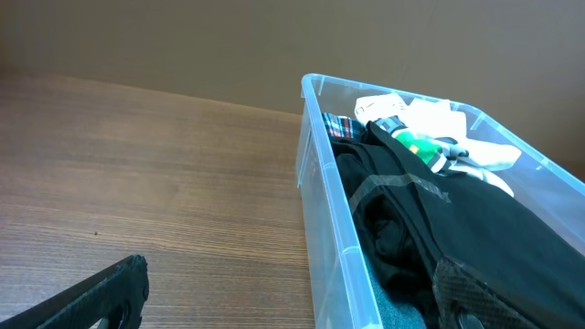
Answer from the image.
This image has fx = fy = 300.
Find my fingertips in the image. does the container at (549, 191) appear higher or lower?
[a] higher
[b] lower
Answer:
[a] higher
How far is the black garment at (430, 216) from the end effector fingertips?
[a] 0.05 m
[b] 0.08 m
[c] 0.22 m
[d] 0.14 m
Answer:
[d] 0.14 m
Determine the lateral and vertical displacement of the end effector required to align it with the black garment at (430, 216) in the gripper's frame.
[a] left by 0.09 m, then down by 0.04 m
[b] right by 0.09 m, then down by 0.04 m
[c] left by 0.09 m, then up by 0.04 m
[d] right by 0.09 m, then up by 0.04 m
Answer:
[b] right by 0.09 m, then down by 0.04 m
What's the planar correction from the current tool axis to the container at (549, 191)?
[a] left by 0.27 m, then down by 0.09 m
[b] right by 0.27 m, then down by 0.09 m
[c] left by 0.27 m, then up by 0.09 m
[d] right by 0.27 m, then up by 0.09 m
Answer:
[b] right by 0.27 m, then down by 0.09 m
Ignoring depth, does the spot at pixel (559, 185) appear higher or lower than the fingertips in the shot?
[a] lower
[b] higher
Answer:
[b] higher
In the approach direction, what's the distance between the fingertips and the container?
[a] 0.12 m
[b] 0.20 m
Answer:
[b] 0.20 m
